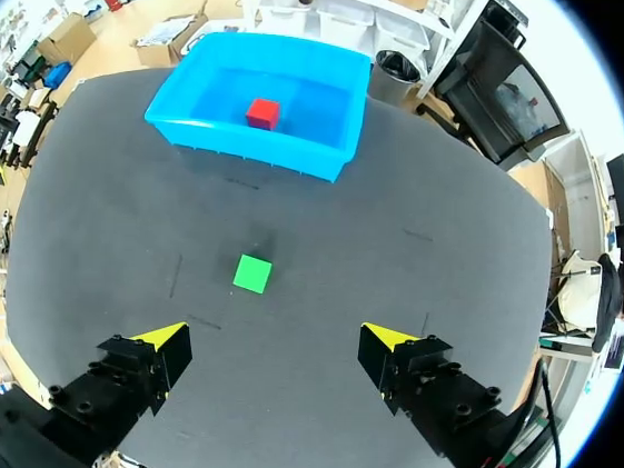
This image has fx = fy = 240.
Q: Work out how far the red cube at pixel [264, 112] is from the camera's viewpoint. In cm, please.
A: Roughly 23.4 centimeters.
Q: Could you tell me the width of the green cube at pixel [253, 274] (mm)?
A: 30 millimeters or so.
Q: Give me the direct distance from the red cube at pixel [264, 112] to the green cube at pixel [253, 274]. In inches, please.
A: Best guess: 6.9 inches.
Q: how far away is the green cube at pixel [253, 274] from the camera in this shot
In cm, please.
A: It's about 21.7 centimeters away.
